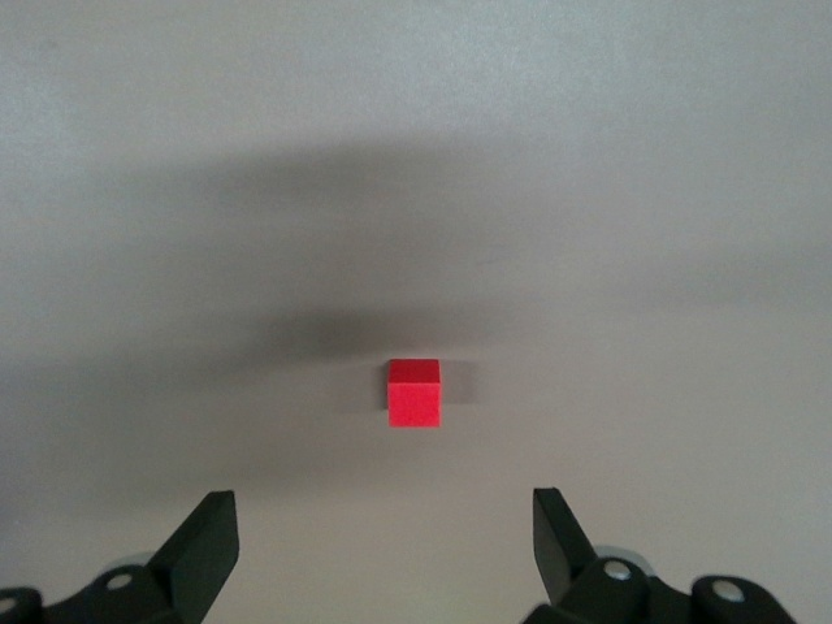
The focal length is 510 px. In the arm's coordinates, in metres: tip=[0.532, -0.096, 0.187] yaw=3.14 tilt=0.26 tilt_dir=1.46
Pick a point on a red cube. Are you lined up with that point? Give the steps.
Red cube: pixel (414, 394)
Spot straight below the gripper: (407, 298)
Gap right in the picture ≈ 0.004 m
Gap up in the picture ≈ -0.056 m
Picture right, in the arm's axes = (cos(yaw), sin(yaw)) = (cos(3.14), sin(3.14)) = (-1.000, 0.002)
Picture up, in the arm's axes = (-sin(yaw), cos(yaw)) = (-0.002, -1.000)
Move = gap right × picture right + gap up × picture up = 0.004 × (-1.000, 0.002) + (-0.056) × (-0.002, -1.000) = (-0.004, 0.056) m
Goal = tip + move = (0.532, -0.096) + (-0.004, 0.056) = (0.528, -0.040) m
Length of the move = √((-0.004)² + 0.056²) = 0.056 m
Lined up (within 0.02 m)? 0.056 ≥ 0.02, so no
